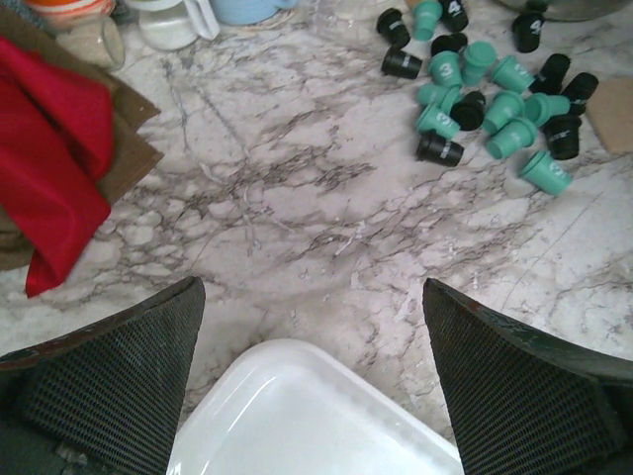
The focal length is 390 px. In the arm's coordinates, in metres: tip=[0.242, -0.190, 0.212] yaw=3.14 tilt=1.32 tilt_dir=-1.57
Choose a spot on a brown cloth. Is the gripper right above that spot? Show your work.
Brown cloth: pixel (136, 157)
Spot straight below the gripper: (307, 349)
Offset right in the picture ≈ -0.194 m
Offset up in the picture ≈ 0.219 m
Picture right, in the arm's axes = (cos(yaw), sin(yaw)) = (cos(3.14), sin(3.14)) = (-1.000, 0.002)
Picture up, in the arm's axes = (-sin(yaw), cos(yaw)) = (-0.002, -1.000)
Move = offset right * picture right + offset up * picture up = -0.194 * (-1.000, 0.002) + 0.219 * (-0.002, -1.000) = (0.194, -0.219) m
Target = tip + move = (0.242, -0.190) + (0.194, -0.219) = (0.436, -0.409) m
Length of the move = sqrt(0.194^2 + (-0.219)^2) = 0.293 m
Lined up (within 0.02 m)? 0.293 >= 0.02, so no
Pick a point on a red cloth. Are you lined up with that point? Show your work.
Red cloth: pixel (55, 113)
Spot straight below the gripper: (307, 349)
Offset right in the picture ≈ -0.239 m
Offset up in the picture ≈ 0.214 m
Picture right, in the arm's axes = (cos(yaw), sin(yaw)) = (cos(3.14), sin(3.14)) = (-1.000, 0.002)
Picture up, in the arm's axes = (-sin(yaw), cos(yaw)) = (-0.002, -1.000)
Move = offset right * picture right + offset up * picture up = -0.239 * (-1.000, 0.002) + 0.214 * (-0.002, -1.000) = (0.239, -0.214) m
Target = tip + move = (0.242, -0.190) + (0.239, -0.214) = (0.481, -0.404) m
Length of the move = sqrt(0.239^2 + (-0.214)^2) = 0.321 m
Lined up (within 0.02 m)? 0.321 >= 0.02, so no
